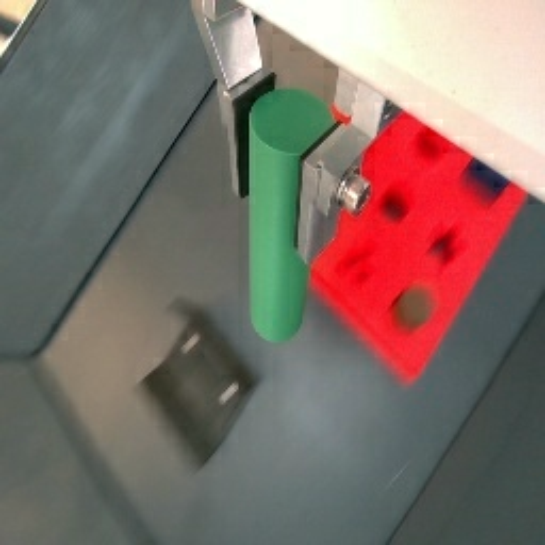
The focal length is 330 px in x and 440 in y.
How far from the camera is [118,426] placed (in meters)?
0.481

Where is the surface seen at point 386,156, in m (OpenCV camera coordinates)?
(0.146, -0.106, 0.404)

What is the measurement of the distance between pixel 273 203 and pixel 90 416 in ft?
1.592

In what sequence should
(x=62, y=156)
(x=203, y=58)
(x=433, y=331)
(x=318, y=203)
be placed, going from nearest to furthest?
1. (x=318, y=203)
2. (x=433, y=331)
3. (x=62, y=156)
4. (x=203, y=58)

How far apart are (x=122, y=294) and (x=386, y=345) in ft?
1.259

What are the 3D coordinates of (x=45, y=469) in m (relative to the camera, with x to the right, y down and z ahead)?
(-0.302, 0.202, 0.450)

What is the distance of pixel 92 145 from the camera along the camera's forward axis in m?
0.483

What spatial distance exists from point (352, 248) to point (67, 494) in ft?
1.469

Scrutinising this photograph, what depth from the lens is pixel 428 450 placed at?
39.4 cm

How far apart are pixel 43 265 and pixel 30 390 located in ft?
0.473

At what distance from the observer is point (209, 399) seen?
0.451 metres

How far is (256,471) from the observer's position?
432 mm

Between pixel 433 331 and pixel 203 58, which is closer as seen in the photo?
pixel 433 331

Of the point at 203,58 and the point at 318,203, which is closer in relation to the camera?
the point at 318,203

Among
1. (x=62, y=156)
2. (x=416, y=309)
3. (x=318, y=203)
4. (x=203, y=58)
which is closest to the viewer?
(x=318, y=203)

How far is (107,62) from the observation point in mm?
467

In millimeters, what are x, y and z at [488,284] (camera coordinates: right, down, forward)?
(273, 11, 405)

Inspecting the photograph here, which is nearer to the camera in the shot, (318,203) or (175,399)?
(318,203)

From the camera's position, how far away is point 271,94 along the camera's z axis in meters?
0.132

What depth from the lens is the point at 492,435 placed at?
1.177ft

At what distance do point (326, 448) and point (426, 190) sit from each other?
26.6 centimetres

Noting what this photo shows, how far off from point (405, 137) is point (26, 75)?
0.496 metres

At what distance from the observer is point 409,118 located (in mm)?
404
